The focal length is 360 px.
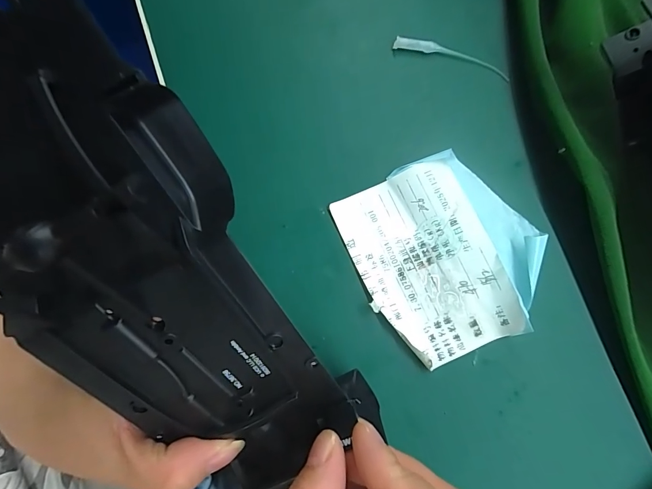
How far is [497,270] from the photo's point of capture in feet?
0.59

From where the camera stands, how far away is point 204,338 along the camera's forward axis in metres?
0.11

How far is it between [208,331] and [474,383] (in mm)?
136

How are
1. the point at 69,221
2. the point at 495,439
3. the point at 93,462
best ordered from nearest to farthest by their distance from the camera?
the point at 69,221
the point at 93,462
the point at 495,439

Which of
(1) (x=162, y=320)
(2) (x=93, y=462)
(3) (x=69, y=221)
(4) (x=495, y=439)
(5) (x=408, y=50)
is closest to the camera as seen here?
(3) (x=69, y=221)

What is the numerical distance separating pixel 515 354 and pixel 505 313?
2.3 centimetres

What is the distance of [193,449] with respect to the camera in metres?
0.13

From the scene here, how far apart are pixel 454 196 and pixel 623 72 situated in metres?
0.11

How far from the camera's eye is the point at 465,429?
0.17m

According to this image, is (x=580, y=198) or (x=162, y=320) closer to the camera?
(x=162, y=320)

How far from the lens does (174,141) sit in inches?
3.91

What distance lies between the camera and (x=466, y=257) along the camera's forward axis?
0.18 metres

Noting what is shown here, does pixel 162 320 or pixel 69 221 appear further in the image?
pixel 162 320

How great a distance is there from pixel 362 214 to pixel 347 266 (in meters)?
0.03

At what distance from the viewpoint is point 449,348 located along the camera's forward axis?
181 mm

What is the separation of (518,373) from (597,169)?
4.24 inches

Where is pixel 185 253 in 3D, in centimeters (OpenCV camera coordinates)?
(-3.7, 0.2, 9.5)

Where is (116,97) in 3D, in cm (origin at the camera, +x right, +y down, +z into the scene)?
(-4.8, -3.3, 8.1)

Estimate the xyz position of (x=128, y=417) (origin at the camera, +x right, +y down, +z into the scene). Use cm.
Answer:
(-6.8, 6.0, 12.3)

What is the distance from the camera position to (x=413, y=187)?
0.19m

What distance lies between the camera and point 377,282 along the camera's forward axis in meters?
0.19

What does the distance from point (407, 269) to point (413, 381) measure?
5.6cm

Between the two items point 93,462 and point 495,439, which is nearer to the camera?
point 93,462
